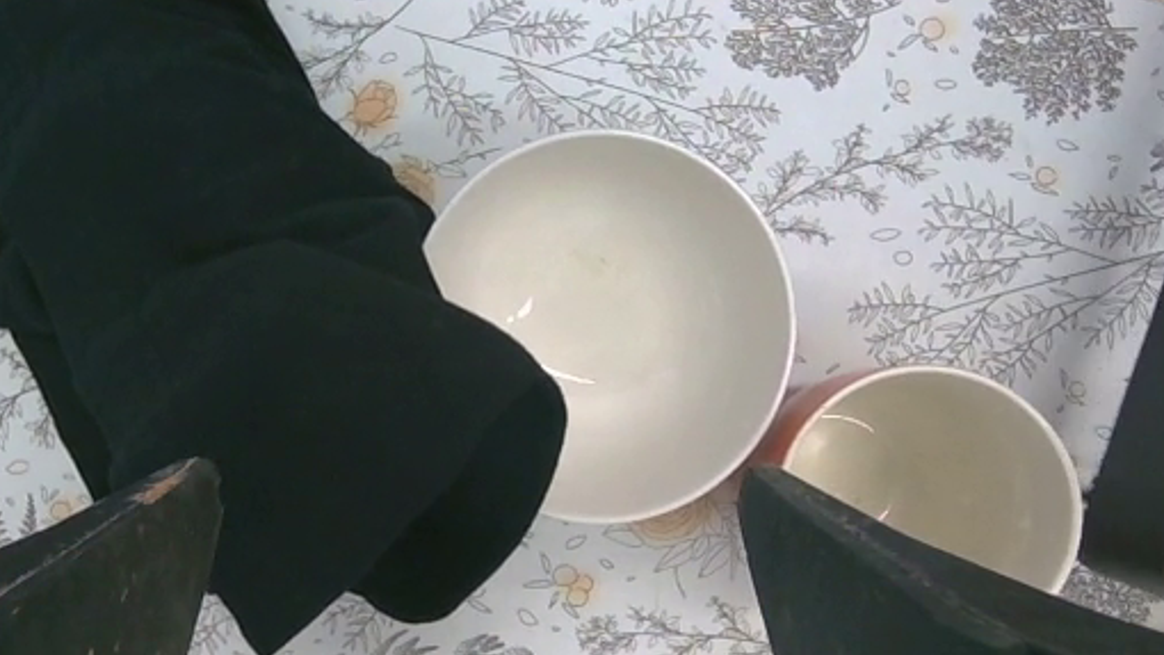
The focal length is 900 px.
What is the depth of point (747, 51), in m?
0.355
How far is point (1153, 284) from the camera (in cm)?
33.8
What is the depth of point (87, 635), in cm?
10.3
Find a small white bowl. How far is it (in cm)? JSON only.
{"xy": [608, 247], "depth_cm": 30.8}
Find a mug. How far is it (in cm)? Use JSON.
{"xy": [939, 453], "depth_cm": 31.3}
